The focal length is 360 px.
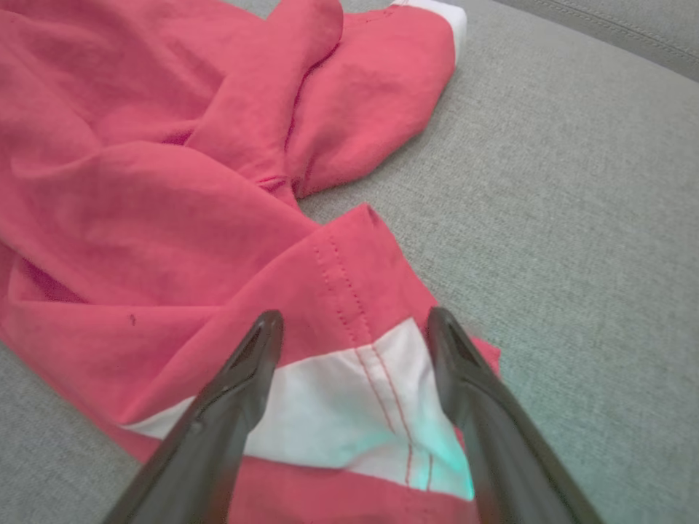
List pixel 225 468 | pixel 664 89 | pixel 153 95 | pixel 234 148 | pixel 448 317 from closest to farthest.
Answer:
pixel 225 468 < pixel 448 317 < pixel 234 148 < pixel 153 95 < pixel 664 89

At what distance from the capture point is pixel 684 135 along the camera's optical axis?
208 mm

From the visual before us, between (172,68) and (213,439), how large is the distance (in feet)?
0.49

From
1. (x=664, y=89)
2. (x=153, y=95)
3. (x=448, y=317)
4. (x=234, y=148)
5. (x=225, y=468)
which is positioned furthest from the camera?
(x=664, y=89)

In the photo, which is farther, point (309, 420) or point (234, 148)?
point (234, 148)

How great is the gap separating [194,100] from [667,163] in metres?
0.24

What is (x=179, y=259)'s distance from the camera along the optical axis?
0.11 m

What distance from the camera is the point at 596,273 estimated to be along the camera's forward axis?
14.8 cm

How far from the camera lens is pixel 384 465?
0.09 meters

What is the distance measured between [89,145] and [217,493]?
0.12 meters

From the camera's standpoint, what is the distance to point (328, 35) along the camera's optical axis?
0.542 feet

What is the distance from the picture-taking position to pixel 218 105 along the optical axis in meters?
0.13

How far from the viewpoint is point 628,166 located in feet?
0.60

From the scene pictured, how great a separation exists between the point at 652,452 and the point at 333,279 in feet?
0.42

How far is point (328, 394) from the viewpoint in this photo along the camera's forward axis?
95 millimetres

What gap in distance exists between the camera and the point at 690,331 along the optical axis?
139 millimetres

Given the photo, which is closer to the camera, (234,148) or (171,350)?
(171,350)

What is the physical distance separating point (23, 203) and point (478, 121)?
0.630 feet

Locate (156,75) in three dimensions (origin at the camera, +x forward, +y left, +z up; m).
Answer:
(0.153, 0.080, 0.077)

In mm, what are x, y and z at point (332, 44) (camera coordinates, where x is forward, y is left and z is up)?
(167, 8, 97)

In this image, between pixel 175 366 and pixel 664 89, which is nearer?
pixel 175 366

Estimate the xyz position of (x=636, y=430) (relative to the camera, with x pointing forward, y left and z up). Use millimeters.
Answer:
(120, -102, -60)
